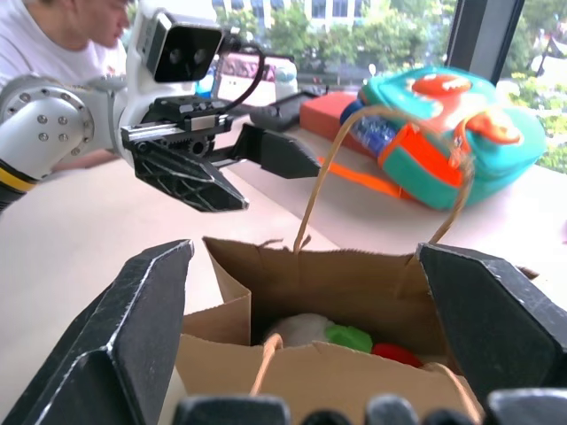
Estimate the distance from the camera to the surface at x=524, y=374.
A) 6.3 cm B) 2.9 cm
Answer: A)
Please compute the straight-line distance between the surface at x=435, y=158 and the surface at x=174, y=87.
A) 57.5 cm B) 33.7 cm C) 98.2 cm
Answer: B)
What is the distance between the surface at x=417, y=135 and the surface at x=351, y=167, measured point to point?
A) 14.1 cm B) 37.0 cm C) 22.8 cm
Answer: A)
Has the surface at x=417, y=135 got more than 72 cm of space between it and the camera?
A) No B) Yes
Answer: A)
the surface at x=351, y=167 further from lens than the surface at x=435, y=158
A) No B) Yes
Answer: B)
Of the surface at x=489, y=366 and the surface at x=174, y=87, which has the smaller depth?
A) the surface at x=489, y=366 B) the surface at x=174, y=87
Answer: A)
Work out how far the surface at x=497, y=144 is from the camera's viewpoint.
A) 24.9 cm B) 14.5 cm C) 42.8 cm
Answer: C)
Give an estimate of the distance between the surface at x=497, y=144 and the surface at x=524, y=374.
A) 28.1 cm B) 44.5 cm C) 70.4 cm
Answer: B)
